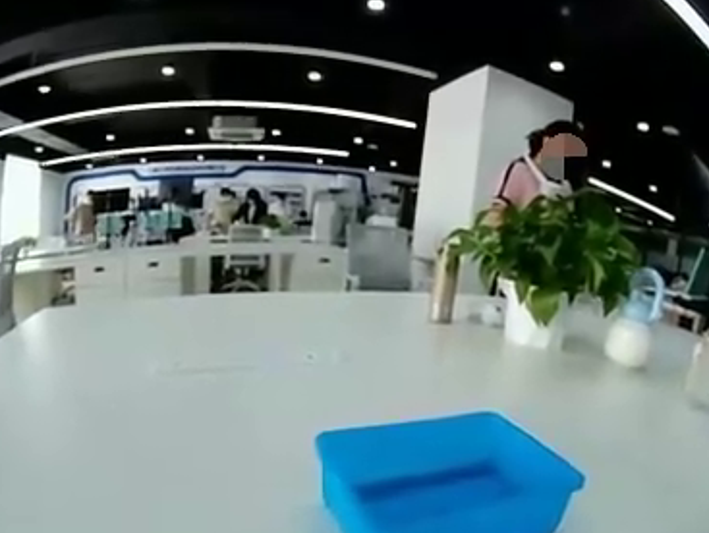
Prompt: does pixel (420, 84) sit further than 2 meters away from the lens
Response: Yes

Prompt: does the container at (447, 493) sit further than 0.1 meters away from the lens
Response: Yes

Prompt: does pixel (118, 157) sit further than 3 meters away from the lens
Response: Yes

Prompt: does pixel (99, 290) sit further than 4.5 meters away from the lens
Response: No

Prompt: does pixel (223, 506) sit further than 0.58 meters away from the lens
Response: No

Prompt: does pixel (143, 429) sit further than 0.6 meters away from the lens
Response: No

